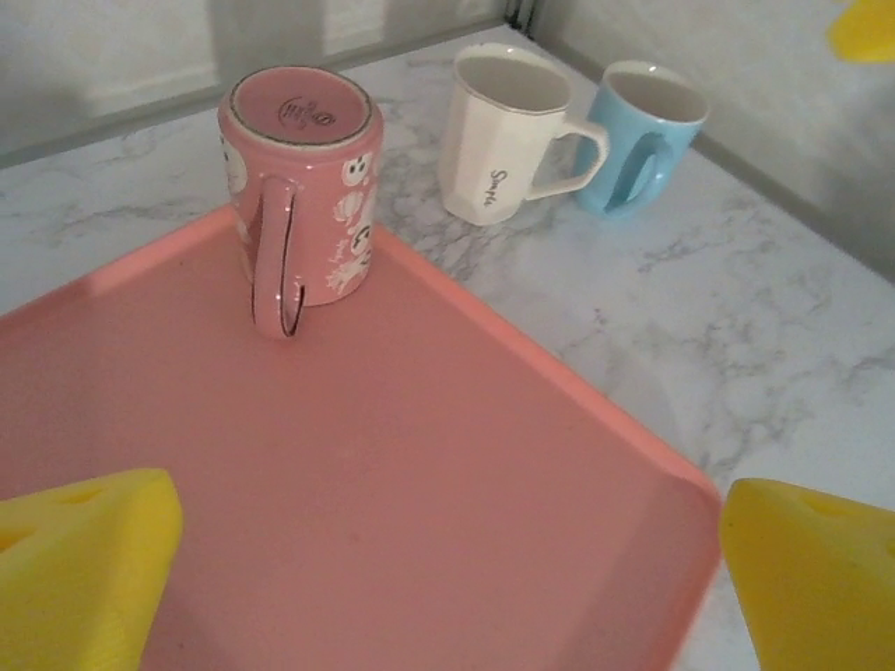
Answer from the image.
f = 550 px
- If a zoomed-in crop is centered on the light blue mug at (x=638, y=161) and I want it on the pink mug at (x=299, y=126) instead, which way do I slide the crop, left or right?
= left
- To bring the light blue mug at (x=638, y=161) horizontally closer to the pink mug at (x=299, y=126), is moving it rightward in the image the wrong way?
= yes
